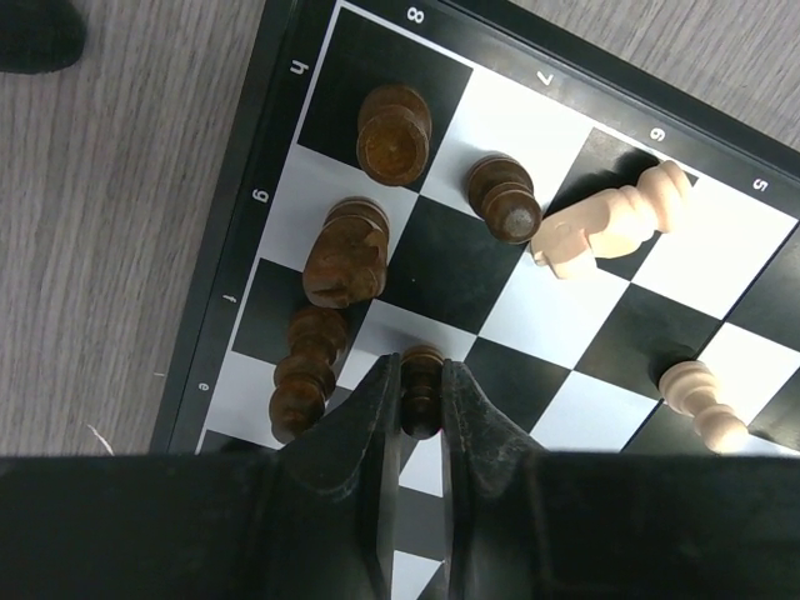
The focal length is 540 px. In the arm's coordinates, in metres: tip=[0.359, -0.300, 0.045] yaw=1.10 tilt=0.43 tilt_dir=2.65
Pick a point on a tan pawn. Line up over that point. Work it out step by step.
Tan pawn: pixel (690, 386)
Spot straight below the gripper: (415, 368)
Error right in the image ≈ 0.079 m
Error up in the image ≈ -0.007 m
Image right, in the arm's axes = (cos(yaw), sin(yaw)) = (cos(1.10), sin(1.10)) = (0.454, 0.891)
Image up, in the arm's axes = (-sin(yaw), cos(yaw)) = (-0.891, 0.454)
Move = error right × image right + error up × image up = 0.079 × (0.454, 0.891) + (-0.007) × (-0.891, 0.454) = (0.042, 0.067) m
New position = tip + move = (0.359, -0.300) + (0.042, 0.067) = (0.401, -0.233) m
Distance to move = √(0.042² + 0.067²) = 0.079 m
Lined up already (within 0.02 m)? 0.079 ≥ 0.02, so no
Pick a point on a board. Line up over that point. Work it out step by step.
Board: pixel (760, 293)
Spot straight below the gripper: (415, 368)
Error right in the image ≈ 0.097 m
Error up in the image ≈ 0.019 m
Image right, in the arm's axes = (cos(yaw), sin(yaw)) = (cos(1.10), sin(1.10)) = (0.454, 0.891)
Image up, in the arm's axes = (-sin(yaw), cos(yaw)) = (-0.891, 0.454)
Move = error right × image right + error up × image up = 0.097 × (0.454, 0.891) + 0.019 × (-0.891, 0.454) = (0.027, 0.095) m
New position = tip + move = (0.359, -0.300) + (0.027, 0.095) = (0.386, -0.205) m
Distance to move = √(0.027² + 0.095²) = 0.099 m
Lined up already (within 0.02 m)? 0.099 ≥ 0.02, so no
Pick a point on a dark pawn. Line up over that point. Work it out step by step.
Dark pawn: pixel (503, 200)
Spot straight below the gripper: (415, 368)
Error right in the image ≈ 0.018 m
Error up in the image ≈ 0.052 m
Image right, in the arm's axes = (cos(yaw), sin(yaw)) = (cos(1.10), sin(1.10)) = (0.454, 0.891)
Image up, in the arm's axes = (-sin(yaw), cos(yaw)) = (-0.891, 0.454)
Move = error right × image right + error up × image up = 0.018 × (0.454, 0.891) + 0.052 × (-0.891, 0.454) = (-0.038, 0.040) m
New position = tip + move = (0.359, -0.300) + (-0.038, 0.040) = (0.321, -0.260) m
Distance to move = √((-0.038)² + 0.040²) = 0.055 m
Lined up already (within 0.02 m)? 0.055 ≥ 0.02, so no
